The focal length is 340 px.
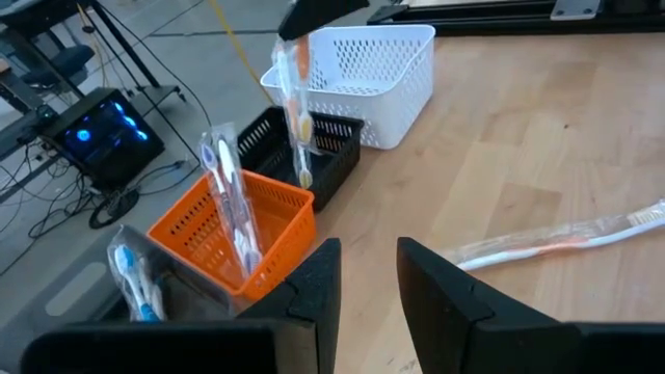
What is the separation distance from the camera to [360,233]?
1.103 feet

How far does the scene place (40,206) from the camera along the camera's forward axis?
2322mm

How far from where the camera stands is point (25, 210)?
2.345m

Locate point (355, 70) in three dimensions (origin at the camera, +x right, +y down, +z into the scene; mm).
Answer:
(31, -181, 506)

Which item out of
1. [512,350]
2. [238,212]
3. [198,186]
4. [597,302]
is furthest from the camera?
[198,186]

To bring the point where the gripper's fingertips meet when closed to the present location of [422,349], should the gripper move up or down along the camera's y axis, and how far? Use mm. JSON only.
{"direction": "down", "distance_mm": 20}

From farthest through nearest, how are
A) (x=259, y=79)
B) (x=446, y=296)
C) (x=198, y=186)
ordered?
(x=259, y=79), (x=198, y=186), (x=446, y=296)

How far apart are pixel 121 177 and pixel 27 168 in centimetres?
56.5

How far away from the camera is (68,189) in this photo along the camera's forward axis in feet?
7.558

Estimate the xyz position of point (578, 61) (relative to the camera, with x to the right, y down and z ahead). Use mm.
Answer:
(299, -158, 409)

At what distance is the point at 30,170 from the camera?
212.0cm

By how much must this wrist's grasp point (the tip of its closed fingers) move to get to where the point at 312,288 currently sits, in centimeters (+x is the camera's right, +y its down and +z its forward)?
(-1.5, 0.2, -3.9)

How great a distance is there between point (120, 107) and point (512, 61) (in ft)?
7.614

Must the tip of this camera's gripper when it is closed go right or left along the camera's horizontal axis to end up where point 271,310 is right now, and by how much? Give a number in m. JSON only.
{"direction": "left", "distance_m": 0.022}

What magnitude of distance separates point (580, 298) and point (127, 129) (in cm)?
249.4

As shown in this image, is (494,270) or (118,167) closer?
(494,270)

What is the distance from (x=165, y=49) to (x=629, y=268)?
14.612 feet

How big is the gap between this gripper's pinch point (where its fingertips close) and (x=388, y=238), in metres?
0.219

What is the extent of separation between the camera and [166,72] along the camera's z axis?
3.249m

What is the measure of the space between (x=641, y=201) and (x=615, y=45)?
24.9 centimetres

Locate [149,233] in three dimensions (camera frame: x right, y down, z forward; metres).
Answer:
(-0.191, 0.044, 0.344)

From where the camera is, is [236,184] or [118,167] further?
[118,167]

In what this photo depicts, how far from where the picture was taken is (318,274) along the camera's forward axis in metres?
0.078

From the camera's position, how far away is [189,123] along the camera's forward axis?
248.5 centimetres

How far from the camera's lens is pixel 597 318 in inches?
9.02

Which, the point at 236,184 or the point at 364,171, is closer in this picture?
the point at 236,184

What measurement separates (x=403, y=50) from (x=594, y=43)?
9.51 inches
